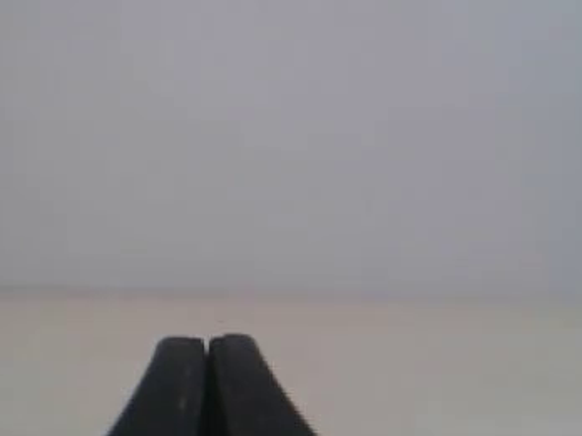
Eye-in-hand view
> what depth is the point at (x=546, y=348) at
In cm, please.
68.0
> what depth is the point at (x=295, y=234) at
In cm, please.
70.7
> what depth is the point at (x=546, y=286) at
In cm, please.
74.1
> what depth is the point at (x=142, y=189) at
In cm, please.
68.1
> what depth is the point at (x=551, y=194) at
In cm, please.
70.8
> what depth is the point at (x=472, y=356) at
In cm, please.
65.9
